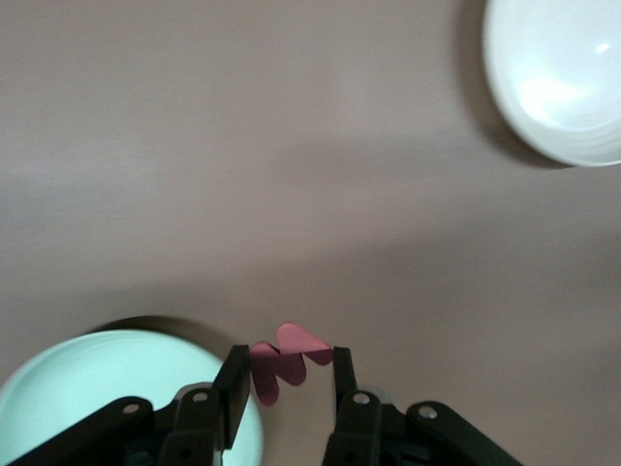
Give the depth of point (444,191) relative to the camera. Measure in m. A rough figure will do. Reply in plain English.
The camera is separated from point (444,191) by 0.31 meters.
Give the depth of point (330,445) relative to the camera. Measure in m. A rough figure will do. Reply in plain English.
The z-distance from the camera to point (330,445) is 0.09 meters.
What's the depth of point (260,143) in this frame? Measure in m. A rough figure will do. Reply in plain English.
Seen from the camera, point (260,143) lies at a depth of 0.29 meters.
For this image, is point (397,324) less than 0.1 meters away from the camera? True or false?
false
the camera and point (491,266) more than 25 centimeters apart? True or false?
true
